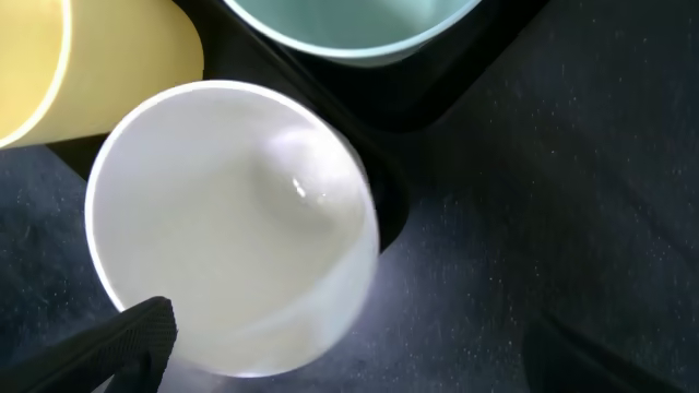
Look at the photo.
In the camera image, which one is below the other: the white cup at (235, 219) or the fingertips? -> the fingertips
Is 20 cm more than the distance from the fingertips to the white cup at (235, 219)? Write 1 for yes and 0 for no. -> 1
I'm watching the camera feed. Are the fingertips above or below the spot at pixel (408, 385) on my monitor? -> above
